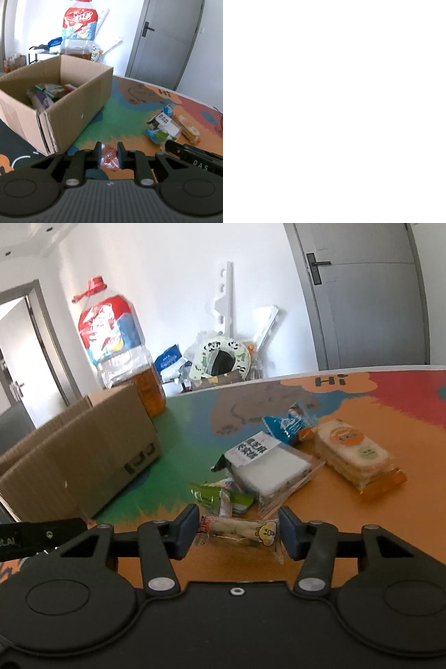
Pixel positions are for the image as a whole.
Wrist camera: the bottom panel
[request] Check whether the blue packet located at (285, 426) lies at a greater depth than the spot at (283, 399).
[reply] No
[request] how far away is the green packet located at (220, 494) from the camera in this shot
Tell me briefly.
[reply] Looking through the camera, the green packet located at (220, 494) is about 178 mm away.
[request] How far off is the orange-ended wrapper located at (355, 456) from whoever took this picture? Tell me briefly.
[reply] The camera is separated from the orange-ended wrapper located at (355, 456) by 181 mm.
